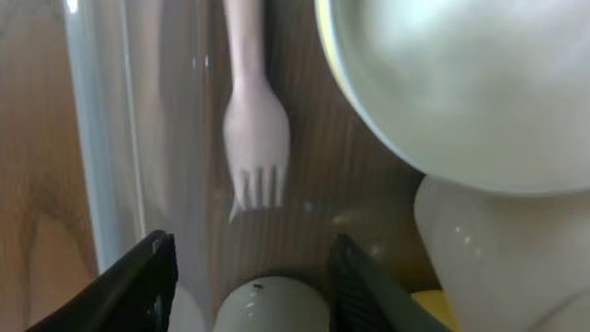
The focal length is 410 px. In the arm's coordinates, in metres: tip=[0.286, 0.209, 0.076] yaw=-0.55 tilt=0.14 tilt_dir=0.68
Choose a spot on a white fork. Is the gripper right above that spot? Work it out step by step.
White fork: pixel (257, 123)
Going straight down, the gripper lands at: (238, 134)
Offset right in the image ≈ 0.009 m
Offset up in the image ≈ 0.005 m
Image right, in the arm's axes = (cos(yaw), sin(yaw)) = (cos(-0.55), sin(-0.55)) = (0.853, -0.523)
Image up, in the arm's axes = (-sin(yaw), cos(yaw)) = (0.523, 0.853)
Move = offset right · image right + offset up · image up = 0.009 · (0.853, -0.523) + 0.005 · (0.523, 0.853) = (0.010, 0.000) m
Target = tip + move = (0.286, 0.209) + (0.010, 0.000) = (0.296, 0.209) m
Distance to move = √(0.010² + 0.000²) = 0.010 m
Lined up (within 0.02 m)? 0.010 < 0.02, so yes
